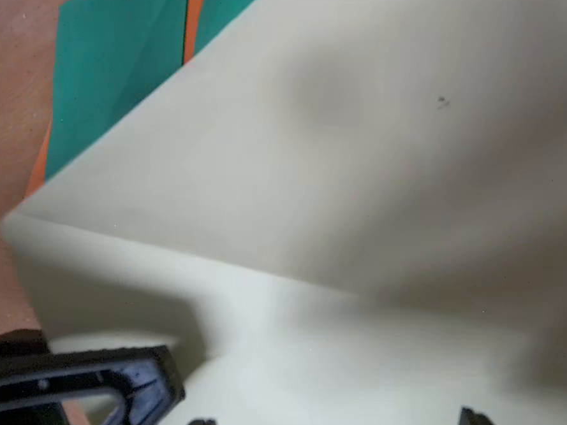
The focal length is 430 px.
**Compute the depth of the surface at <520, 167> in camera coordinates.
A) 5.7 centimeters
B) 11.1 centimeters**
B

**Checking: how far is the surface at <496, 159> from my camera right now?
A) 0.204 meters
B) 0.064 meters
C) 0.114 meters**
C

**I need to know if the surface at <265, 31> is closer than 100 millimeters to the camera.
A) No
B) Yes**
A

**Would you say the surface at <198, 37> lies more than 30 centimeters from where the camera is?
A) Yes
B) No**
B

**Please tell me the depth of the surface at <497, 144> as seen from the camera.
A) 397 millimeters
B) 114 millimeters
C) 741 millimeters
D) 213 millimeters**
B

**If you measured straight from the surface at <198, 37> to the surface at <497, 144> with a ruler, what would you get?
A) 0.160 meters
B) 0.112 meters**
A

